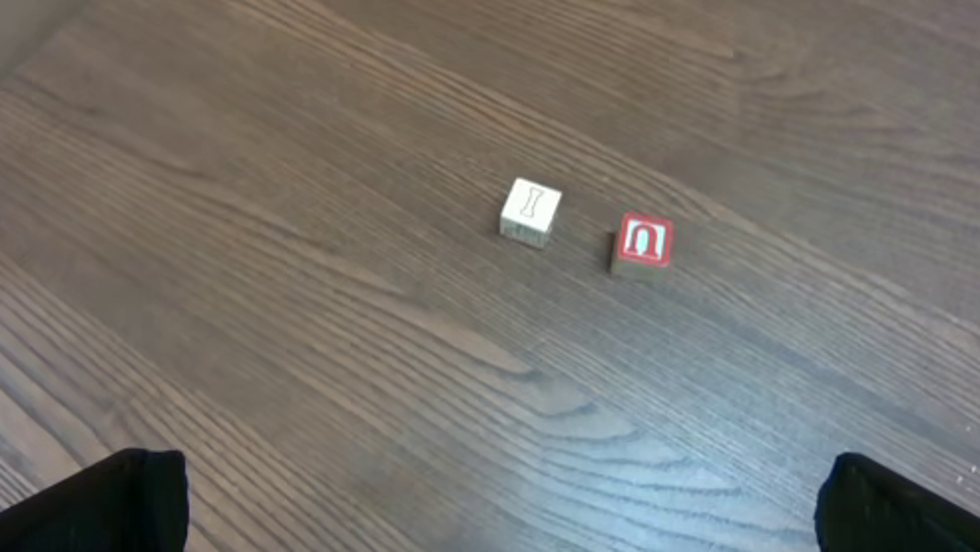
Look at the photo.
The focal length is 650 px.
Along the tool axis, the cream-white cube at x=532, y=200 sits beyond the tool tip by 30.6 cm.
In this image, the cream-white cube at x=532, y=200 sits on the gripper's right.
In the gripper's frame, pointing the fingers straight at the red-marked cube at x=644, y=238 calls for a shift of 9.9 cm right and 8.7 cm down.
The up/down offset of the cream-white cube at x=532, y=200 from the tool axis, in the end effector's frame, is 7.1 cm down.
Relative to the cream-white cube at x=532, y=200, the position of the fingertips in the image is lower.
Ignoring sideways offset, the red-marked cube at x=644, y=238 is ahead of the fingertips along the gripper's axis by 28.5 cm.
